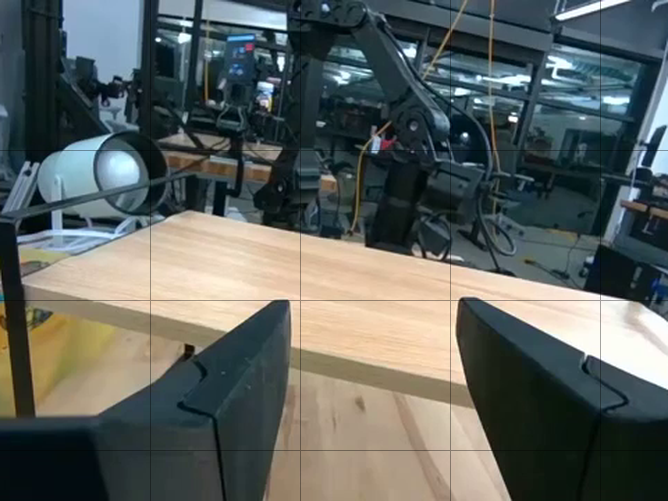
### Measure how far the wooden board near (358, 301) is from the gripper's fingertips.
Something like 7.0 in.

